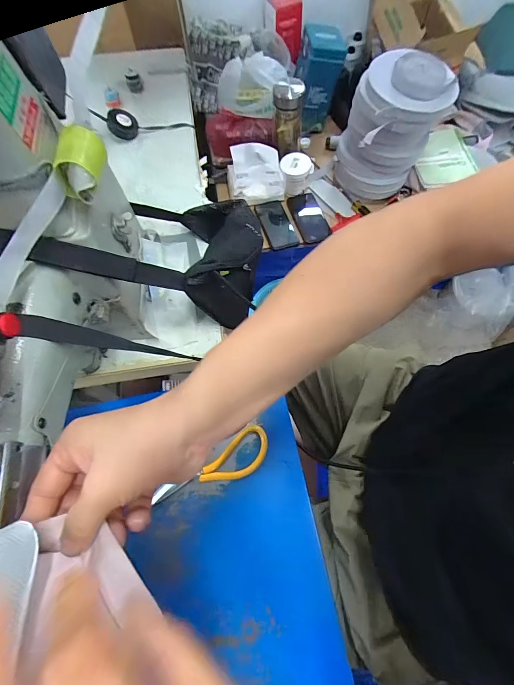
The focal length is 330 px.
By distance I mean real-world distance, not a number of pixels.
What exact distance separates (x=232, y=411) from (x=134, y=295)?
0.841ft

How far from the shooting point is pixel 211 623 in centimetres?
39.6

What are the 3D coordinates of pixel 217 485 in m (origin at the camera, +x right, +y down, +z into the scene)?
(-0.054, 0.196, 0.448)

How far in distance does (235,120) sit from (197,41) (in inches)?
8.64

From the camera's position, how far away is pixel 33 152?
273 mm

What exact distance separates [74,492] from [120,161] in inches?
21.37

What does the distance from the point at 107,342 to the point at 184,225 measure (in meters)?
0.26

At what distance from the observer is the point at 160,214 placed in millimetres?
493

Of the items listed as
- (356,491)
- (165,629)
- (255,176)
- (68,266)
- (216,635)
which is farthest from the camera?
(255,176)

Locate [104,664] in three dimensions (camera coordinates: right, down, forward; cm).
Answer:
(-5.0, 10.6, 10.8)

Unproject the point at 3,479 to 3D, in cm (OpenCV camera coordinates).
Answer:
(-18.3, 9.9, 23.7)

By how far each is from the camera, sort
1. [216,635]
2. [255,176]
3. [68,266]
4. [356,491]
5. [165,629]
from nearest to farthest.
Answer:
[165,629], [68,266], [216,635], [356,491], [255,176]

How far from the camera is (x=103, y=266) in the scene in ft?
1.10

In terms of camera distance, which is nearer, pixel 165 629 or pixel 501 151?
pixel 165 629

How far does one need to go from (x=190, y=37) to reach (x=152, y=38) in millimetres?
101

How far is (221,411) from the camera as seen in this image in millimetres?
228

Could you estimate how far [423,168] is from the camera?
0.83 meters

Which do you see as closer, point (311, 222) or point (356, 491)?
point (356, 491)

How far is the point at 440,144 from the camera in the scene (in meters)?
0.85

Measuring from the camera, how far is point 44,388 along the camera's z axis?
0.949 ft

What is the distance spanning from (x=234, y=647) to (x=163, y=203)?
25.21 inches

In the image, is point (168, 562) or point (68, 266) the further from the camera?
point (168, 562)

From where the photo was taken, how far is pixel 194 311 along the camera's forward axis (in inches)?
18.53
